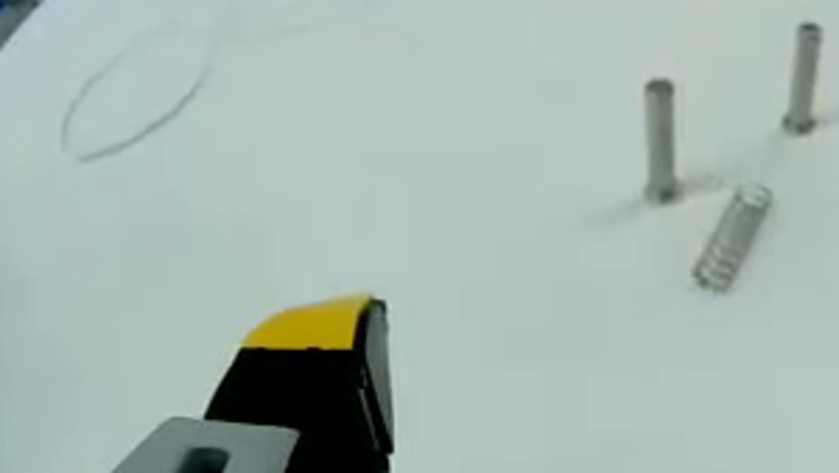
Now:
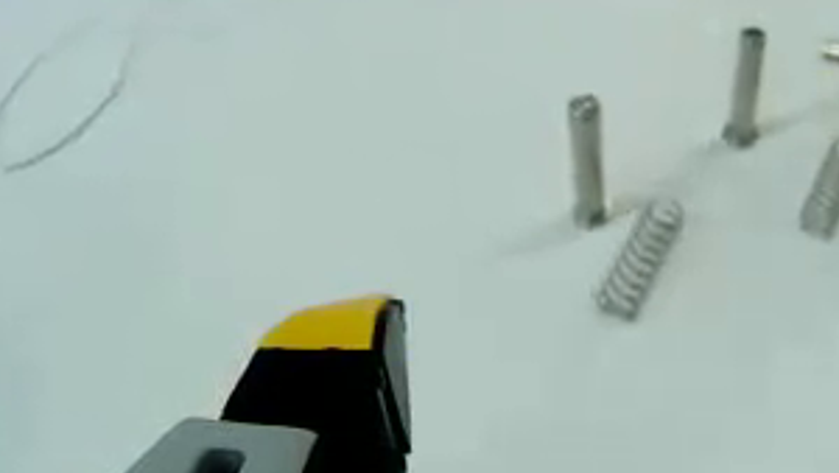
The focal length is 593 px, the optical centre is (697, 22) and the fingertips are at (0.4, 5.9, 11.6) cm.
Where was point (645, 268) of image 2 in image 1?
[735, 246]
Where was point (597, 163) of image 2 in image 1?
[669, 142]
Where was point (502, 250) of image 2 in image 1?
[581, 224]
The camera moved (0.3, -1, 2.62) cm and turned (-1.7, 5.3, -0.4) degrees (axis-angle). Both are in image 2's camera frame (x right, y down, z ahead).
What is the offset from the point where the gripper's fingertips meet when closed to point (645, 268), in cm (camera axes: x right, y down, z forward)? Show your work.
In image 1: (735, 246)
Lens distortion: too large to triangulate
Estimated depth ≈ 21.1 cm
Right of the camera ≈ -2.0 cm
Down from the camera ≈ 9.3 cm
Offset = (right, down, depth) − fingertips = (-2.0, 9.3, 21.1) − (0.4, 5.9, 11.6) = (-2.4, 3.4, 9.5) cm
Between the fingers? no
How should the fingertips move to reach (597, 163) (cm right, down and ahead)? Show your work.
In image 1: (669, 142)
Lens distortion: small
With the camera's turn undone = (669, 142) rotated by (1.7, -5.3, 0.4) degrees = (613, 124)
Disparity in y = 124 − 163 = -39 px
Pixels from centre = 124 − 22 = 102 px
Depth = (focal length × move down − pixels from centre × move ahead) ÷ disparity = (593 × (-1) − 102 × 2.62) ÷ (-39) = (-593 − 267.24) ÷ (-39) = -860.24 ÷ (-39) = 22.1 cm
Right of the camera ≈ -3.9 cm
Down from the camera ≈ 5.4 cm
Offset = (right, down, depth) − fingertips = (-3.9, 5.4, 22.1) − (0.4, 5.9, 11.6) = (-4.3, -0.5, 10.5) cm
Between the fingers? no
